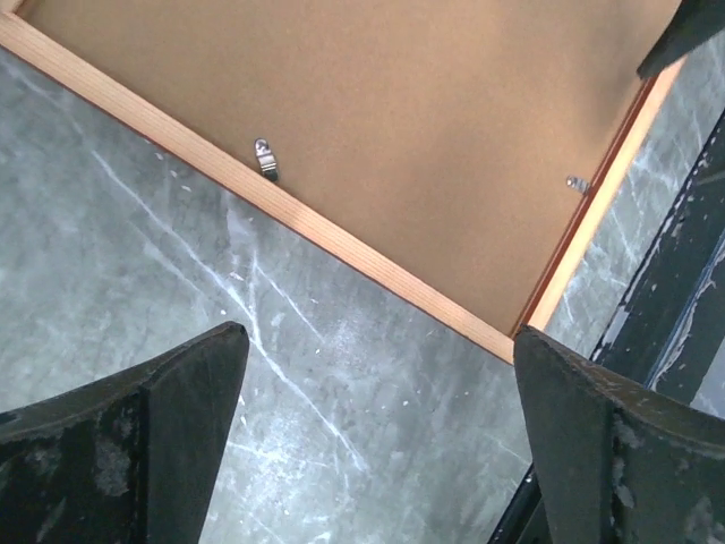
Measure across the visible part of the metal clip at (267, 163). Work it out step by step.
Real size ≈ 2.4 cm
Endpoints: (260, 138), (273, 181)
Size in the image = √((273 - 260)² + (181 - 138)²) = 45 px
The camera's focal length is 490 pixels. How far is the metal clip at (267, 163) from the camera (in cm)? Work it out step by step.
Distance from the camera = focal length · real size / size in the image = 490 · 2.4 / 45 = 26.1 cm
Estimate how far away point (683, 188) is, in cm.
39.0
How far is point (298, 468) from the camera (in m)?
0.29
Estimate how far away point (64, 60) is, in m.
0.21
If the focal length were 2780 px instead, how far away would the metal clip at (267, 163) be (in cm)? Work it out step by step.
Distance from the camera = focal length · real size / size in the image = 2780 · 2.4 / 45 = 148.3 cm
